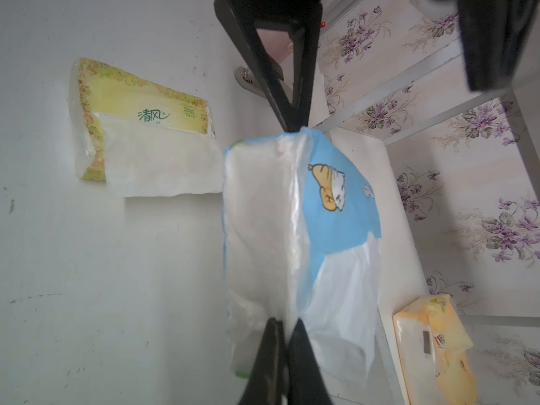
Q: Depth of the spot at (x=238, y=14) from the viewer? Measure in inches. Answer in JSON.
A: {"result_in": 5.0}
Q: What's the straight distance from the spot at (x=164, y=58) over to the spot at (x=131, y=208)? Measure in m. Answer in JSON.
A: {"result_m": 0.200}
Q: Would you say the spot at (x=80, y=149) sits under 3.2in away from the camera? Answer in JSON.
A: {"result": false}
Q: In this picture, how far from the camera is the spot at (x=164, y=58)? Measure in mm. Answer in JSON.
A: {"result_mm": 313}
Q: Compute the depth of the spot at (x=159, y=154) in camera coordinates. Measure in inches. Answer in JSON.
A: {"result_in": 9.1}
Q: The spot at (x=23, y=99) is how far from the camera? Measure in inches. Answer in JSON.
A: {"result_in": 8.1}
